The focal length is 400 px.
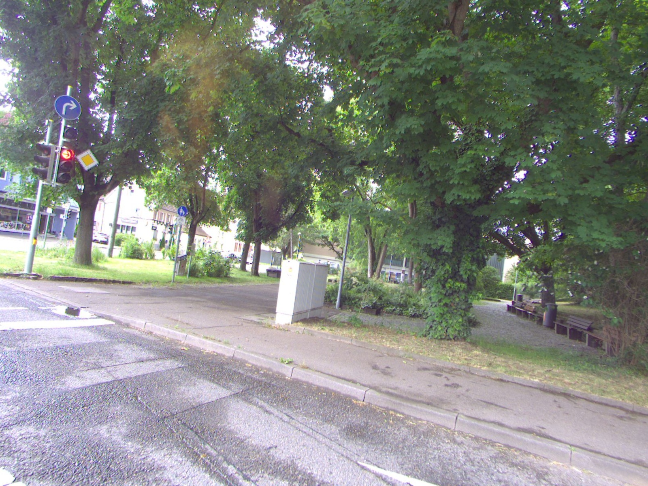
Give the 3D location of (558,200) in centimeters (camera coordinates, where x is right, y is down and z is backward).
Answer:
(337, -59, -582)

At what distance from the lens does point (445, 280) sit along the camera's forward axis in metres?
8.49

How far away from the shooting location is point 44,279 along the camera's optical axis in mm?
10638

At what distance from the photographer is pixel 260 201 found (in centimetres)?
2771

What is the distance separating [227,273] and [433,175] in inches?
687

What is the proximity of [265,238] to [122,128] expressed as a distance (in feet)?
51.8

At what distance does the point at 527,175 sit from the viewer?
6551mm

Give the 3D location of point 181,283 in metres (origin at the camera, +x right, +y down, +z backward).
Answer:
(-5.75, 1.56, -15.97)

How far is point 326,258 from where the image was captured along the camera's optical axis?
72.1 m

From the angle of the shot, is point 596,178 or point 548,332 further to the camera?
point 548,332

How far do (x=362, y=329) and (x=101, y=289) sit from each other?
7.09 metres

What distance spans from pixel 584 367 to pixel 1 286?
12409 millimetres

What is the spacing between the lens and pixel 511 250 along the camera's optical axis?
3158 cm

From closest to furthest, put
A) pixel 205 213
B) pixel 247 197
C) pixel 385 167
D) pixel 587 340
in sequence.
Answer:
pixel 385 167 → pixel 587 340 → pixel 247 197 → pixel 205 213

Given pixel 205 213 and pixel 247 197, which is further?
pixel 205 213

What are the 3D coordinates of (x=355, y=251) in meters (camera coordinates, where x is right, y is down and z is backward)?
(3.64, 0.93, -46.27)

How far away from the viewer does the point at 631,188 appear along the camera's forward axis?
6632 millimetres

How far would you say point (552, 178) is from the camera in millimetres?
6064

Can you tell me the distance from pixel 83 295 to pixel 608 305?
37.0 feet

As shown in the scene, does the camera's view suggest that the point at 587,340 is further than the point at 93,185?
No

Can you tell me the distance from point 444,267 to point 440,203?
56.2 inches

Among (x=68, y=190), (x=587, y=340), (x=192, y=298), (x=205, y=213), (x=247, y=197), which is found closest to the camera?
(x=192, y=298)

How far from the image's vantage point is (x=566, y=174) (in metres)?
6.20
